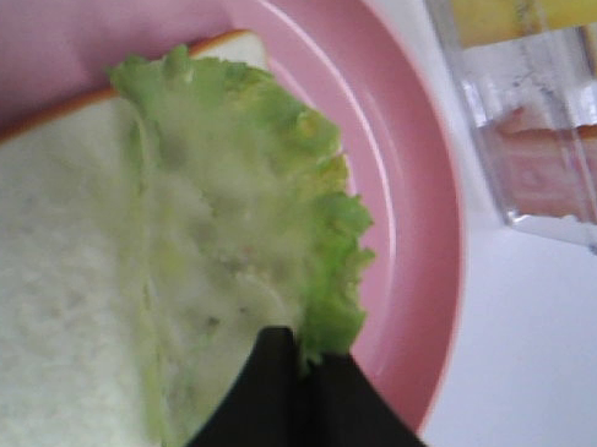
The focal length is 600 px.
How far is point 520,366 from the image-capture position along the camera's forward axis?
0.315 metres

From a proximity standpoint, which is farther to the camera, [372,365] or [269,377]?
[372,365]

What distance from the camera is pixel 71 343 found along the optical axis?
154 millimetres

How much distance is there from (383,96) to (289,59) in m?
0.037

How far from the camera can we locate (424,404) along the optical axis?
0.747 feet

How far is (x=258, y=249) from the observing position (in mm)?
119

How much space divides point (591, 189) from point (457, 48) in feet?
0.268

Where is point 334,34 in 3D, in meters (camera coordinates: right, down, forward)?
(0.012, -0.064, 0.204)

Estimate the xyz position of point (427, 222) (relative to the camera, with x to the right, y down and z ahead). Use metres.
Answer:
(0.050, -0.001, 0.234)

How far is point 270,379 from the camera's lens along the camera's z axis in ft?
0.311

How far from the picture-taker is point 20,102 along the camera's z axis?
163 mm

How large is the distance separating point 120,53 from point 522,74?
15.8 centimetres

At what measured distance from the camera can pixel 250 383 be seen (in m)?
0.093

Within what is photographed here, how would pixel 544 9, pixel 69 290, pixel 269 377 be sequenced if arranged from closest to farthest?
pixel 269 377 → pixel 69 290 → pixel 544 9

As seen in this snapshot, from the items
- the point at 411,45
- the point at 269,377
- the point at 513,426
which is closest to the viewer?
the point at 269,377

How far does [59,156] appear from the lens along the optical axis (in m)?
0.150

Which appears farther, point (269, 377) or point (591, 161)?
point (591, 161)

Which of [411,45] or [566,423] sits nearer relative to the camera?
[411,45]

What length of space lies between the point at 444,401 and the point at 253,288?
0.192 m

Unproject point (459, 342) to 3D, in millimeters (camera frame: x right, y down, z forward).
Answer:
(75, 56, 286)

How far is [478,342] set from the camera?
0.295 metres

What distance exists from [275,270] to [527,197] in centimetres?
19.7

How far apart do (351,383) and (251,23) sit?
0.139 m
